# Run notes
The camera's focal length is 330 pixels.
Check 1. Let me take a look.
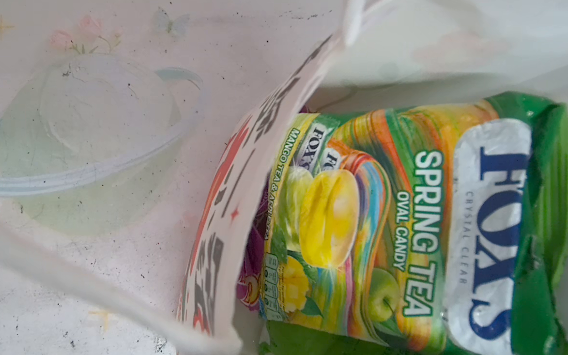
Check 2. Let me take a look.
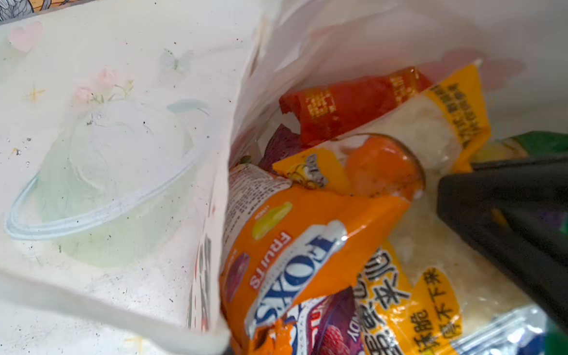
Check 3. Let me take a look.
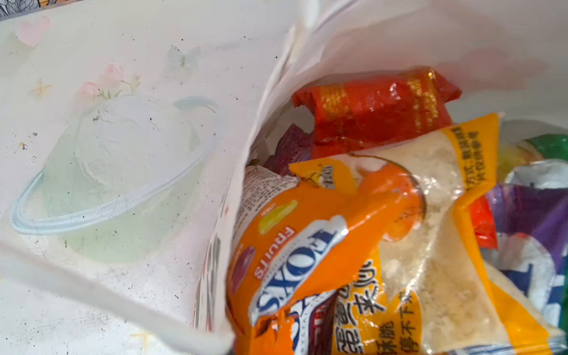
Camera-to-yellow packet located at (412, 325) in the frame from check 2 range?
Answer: Around 13.0 cm.
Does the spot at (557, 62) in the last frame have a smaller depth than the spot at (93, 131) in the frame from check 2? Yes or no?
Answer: Yes.
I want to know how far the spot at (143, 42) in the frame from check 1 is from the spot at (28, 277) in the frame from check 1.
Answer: Around 27.1 cm.
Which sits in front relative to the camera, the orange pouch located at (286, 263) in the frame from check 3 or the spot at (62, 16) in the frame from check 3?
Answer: The orange pouch located at (286, 263) in the frame from check 3.
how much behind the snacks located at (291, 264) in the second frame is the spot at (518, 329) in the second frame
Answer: Around 3.4 cm.
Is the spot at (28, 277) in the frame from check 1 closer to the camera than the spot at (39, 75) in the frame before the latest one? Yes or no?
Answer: Yes.
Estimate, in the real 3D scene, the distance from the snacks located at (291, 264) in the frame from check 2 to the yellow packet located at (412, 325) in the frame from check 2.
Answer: Around 5.6 cm.
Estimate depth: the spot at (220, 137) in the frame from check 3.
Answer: Around 38.1 cm.
